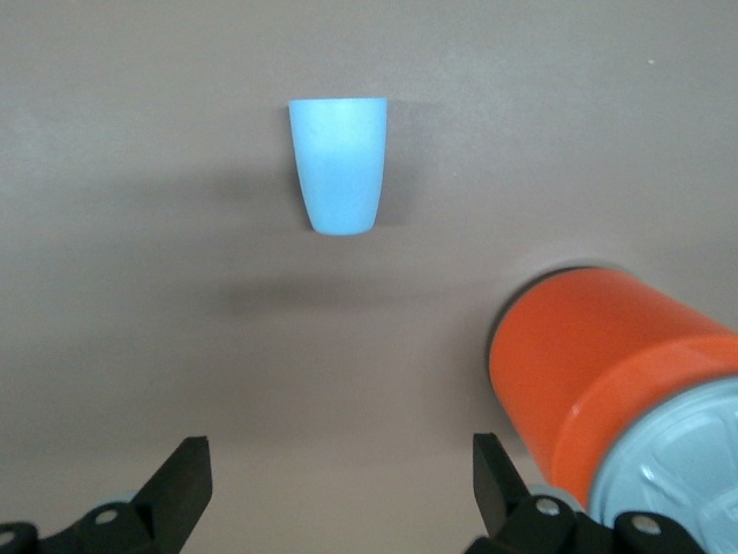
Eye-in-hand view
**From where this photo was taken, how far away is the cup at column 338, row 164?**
33.8 centimetres

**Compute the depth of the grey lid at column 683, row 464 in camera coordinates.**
25.4 centimetres

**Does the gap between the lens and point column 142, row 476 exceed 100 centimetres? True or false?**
false

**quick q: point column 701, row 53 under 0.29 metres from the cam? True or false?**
false

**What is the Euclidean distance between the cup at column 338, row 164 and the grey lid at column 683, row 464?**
29.4 centimetres

